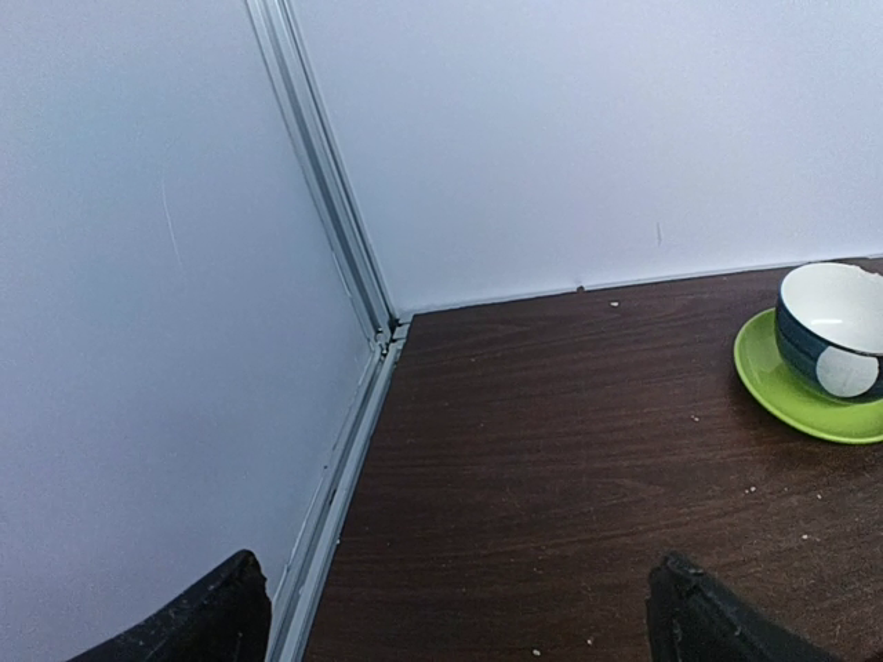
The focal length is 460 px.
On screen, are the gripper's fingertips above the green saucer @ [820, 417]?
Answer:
No.
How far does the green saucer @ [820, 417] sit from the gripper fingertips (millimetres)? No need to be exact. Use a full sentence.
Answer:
The gap between the jaw tips and the green saucer is about 274 millimeters.
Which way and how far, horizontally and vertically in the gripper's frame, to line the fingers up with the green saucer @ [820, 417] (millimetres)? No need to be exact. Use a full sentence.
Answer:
To line the gripper up with the green saucer @ [820, 417] in its own frame, it should move 234 millimeters right and 52 millimeters down.
